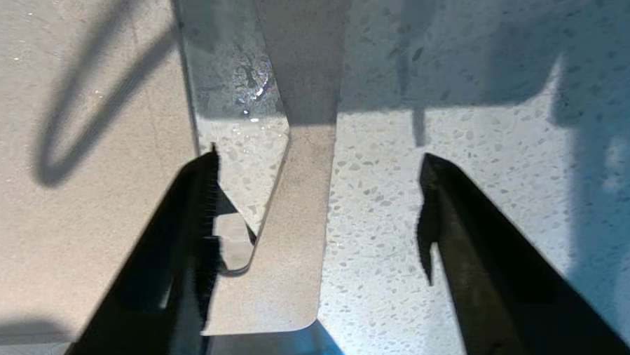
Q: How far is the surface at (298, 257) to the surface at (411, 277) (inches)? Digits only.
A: 2.4
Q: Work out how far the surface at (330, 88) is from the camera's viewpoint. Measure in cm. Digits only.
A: 14.5
